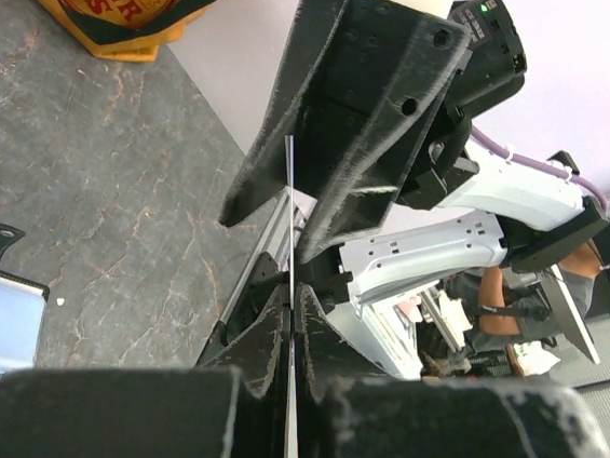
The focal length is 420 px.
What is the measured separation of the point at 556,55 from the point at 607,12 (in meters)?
0.076

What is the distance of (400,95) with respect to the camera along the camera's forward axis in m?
0.179

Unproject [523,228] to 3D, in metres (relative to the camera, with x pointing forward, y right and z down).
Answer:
(0.487, 0.250, -0.001)

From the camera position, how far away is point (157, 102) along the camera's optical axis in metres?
0.601

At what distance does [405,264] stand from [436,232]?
0.183 ft

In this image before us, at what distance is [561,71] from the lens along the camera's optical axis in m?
0.659

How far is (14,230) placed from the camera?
301mm

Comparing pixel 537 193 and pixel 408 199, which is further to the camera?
pixel 537 193

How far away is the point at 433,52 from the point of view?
0.586ft

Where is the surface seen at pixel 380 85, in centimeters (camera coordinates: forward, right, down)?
(18.2, 3.2, -6.1)

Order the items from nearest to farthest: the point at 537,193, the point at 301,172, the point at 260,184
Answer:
the point at 260,184, the point at 301,172, the point at 537,193

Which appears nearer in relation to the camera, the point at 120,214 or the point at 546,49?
the point at 120,214

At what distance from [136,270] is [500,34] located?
0.386 meters

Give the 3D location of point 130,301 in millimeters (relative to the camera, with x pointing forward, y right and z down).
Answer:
(421, -176, 73)

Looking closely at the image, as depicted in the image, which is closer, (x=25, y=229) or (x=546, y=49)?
(x=25, y=229)

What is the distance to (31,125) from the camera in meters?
0.406

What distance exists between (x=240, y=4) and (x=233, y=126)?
199 mm

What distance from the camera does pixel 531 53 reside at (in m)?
0.650

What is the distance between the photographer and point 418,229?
52.9 cm

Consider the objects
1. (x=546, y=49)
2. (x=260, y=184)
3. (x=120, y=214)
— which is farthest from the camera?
(x=546, y=49)

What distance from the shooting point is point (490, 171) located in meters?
0.372

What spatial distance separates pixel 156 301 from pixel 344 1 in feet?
1.193

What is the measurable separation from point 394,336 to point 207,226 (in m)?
0.633
